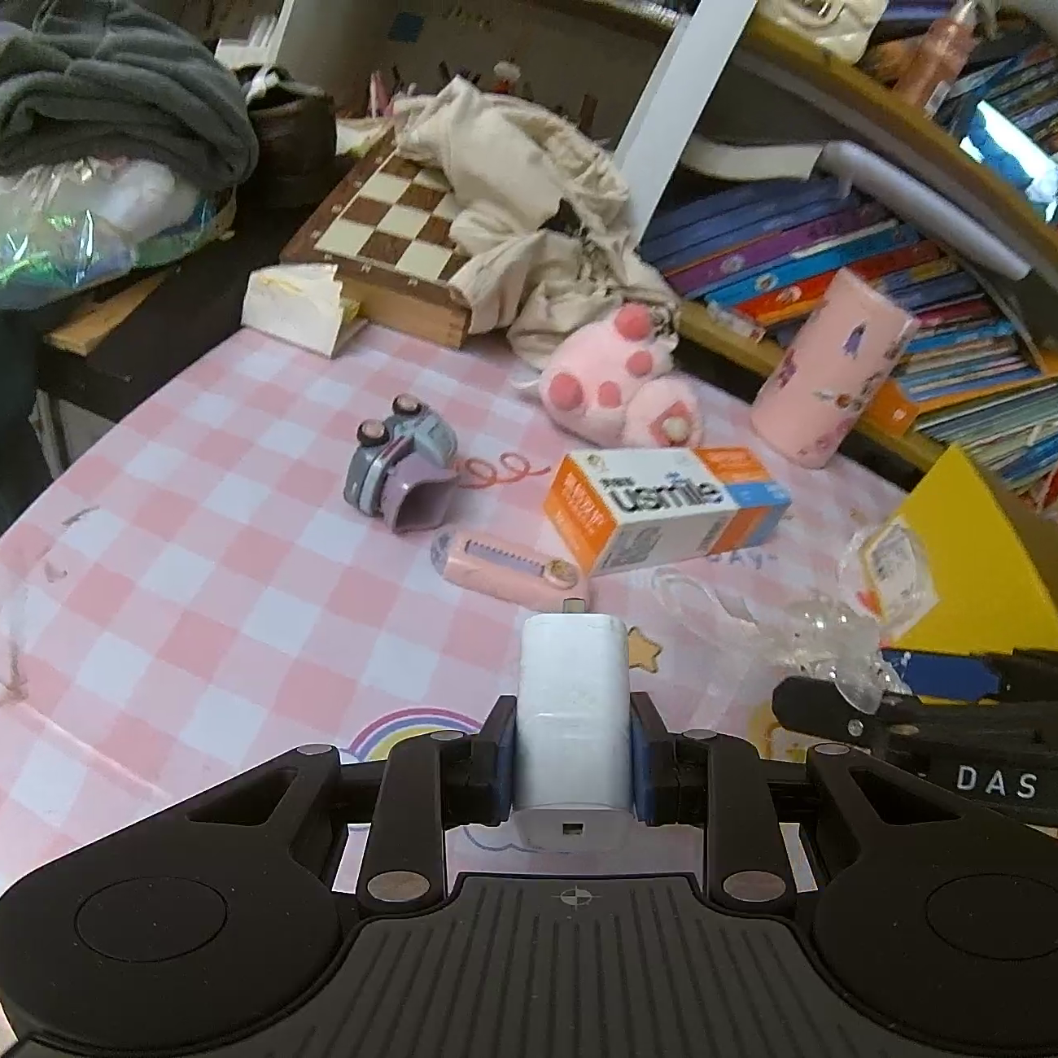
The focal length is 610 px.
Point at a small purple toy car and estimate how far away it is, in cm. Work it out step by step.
Position in the image: (403, 465)
Endpoints: (356, 452), (457, 476)
Size in pixels = sqrt((457 - 356)**2 + (476 - 452)**2) = 104 px
Real size ~ 4.7 cm
Depth = focal length * real size / size in pixels = 610 * 4.7 / 104 = 27.6 cm
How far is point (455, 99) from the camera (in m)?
0.32
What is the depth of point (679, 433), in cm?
35.5
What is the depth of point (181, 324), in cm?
30.0
